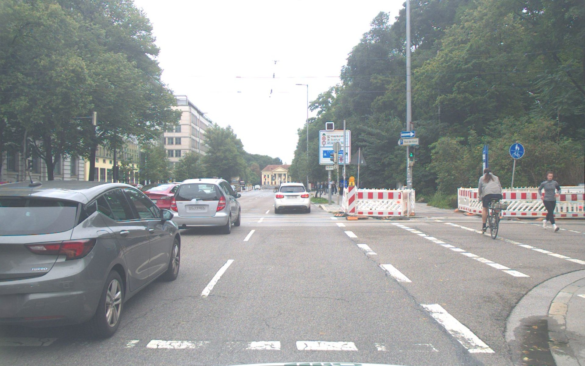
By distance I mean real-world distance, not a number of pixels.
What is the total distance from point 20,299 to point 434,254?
8723mm

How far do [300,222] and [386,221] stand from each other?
11.1ft

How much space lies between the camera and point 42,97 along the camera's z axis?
2735cm

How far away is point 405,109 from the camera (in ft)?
141

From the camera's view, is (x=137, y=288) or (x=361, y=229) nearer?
(x=137, y=288)

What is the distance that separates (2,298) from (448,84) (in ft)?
113

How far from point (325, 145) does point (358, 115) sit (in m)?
12.5

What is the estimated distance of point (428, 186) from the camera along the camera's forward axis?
3816 cm

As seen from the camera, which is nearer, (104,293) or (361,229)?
(104,293)

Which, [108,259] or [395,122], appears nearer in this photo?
[108,259]

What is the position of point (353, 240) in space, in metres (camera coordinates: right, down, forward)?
(1.48, 1.52, 12.88)

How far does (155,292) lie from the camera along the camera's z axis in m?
6.72

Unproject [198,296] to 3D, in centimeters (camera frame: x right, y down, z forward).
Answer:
(-130, 146, 645)

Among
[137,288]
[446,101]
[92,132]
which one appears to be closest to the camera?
[137,288]

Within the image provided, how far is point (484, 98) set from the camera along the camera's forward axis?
32.9 meters

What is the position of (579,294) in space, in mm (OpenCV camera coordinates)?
(3936, 1523, 6859)

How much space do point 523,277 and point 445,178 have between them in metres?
20.9

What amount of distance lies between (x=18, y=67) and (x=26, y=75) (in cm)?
81

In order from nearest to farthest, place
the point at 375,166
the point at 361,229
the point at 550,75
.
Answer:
the point at 361,229, the point at 550,75, the point at 375,166

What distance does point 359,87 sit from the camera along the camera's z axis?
46557 mm

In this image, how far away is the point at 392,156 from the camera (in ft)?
129

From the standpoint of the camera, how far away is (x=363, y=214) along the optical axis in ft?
65.2

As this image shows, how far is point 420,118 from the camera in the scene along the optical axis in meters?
42.4
